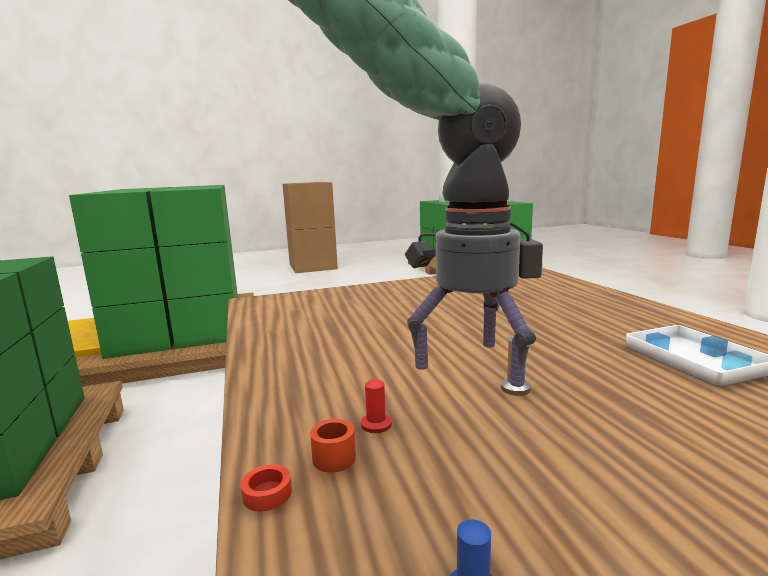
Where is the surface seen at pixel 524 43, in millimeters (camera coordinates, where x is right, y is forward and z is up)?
(2301, 7459, 4005)

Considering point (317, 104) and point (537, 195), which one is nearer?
point (317, 104)

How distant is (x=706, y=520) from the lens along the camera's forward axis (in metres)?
0.43

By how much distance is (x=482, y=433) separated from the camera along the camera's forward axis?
0.59 m

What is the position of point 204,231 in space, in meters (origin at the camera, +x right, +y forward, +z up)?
(-1.018, 2.583, 0.320)

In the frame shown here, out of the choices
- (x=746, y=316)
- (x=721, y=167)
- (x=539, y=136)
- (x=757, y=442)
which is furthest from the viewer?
(x=539, y=136)

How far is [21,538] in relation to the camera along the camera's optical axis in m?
1.40

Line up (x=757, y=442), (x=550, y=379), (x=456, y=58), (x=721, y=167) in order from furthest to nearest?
(x=721, y=167), (x=550, y=379), (x=757, y=442), (x=456, y=58)

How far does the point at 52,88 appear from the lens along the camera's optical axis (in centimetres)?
570.8

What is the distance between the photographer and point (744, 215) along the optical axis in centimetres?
574.9

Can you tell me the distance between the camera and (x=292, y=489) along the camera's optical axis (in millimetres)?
496

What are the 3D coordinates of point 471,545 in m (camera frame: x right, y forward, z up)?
(0.065, 0.340, -0.193)

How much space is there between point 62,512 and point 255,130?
5.92 m

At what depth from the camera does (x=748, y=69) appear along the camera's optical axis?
4696 millimetres

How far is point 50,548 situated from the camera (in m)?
1.43

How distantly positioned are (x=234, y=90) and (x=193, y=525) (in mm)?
6151

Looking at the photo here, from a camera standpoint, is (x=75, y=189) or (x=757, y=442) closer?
(x=757, y=442)

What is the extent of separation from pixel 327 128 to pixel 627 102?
15.963 feet

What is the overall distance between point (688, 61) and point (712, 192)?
2.40m

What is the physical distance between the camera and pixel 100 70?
5.82 meters

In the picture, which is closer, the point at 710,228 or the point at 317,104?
the point at 710,228

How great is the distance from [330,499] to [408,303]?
0.72 m

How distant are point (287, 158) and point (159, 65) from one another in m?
1.98
